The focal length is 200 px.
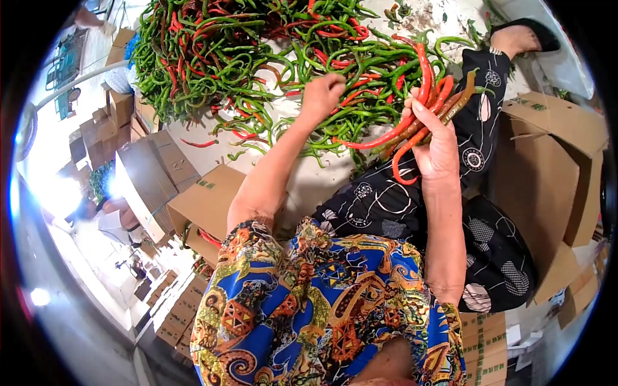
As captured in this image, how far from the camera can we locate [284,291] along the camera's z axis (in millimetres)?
191

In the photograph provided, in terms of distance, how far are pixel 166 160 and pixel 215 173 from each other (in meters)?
0.361

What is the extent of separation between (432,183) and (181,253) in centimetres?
219.8

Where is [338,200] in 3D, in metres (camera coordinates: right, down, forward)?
(0.046, 0.010, 0.382)

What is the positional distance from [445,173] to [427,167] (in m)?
0.029

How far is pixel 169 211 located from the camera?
570mm

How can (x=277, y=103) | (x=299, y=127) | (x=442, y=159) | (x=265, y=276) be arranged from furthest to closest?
1. (x=277, y=103)
2. (x=299, y=127)
3. (x=442, y=159)
4. (x=265, y=276)

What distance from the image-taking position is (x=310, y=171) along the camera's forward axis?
67.3cm

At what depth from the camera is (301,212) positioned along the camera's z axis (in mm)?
785

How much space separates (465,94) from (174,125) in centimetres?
112.0

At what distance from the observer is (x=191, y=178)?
82.0 centimetres

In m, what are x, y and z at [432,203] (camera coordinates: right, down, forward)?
(0.175, 0.012, 0.256)

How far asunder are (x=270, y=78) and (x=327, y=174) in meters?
0.372

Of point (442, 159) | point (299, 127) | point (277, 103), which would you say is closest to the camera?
point (442, 159)

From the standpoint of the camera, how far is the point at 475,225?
308mm

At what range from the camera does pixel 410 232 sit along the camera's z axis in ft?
1.149

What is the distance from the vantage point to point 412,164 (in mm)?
297

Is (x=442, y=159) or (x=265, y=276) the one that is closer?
(x=265, y=276)

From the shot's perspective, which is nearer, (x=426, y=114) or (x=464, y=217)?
(x=426, y=114)

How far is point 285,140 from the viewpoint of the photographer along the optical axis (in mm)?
332

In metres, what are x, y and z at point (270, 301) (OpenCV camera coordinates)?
(-0.045, 0.108, 0.176)

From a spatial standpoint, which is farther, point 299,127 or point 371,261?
point 299,127

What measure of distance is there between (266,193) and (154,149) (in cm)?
87.4
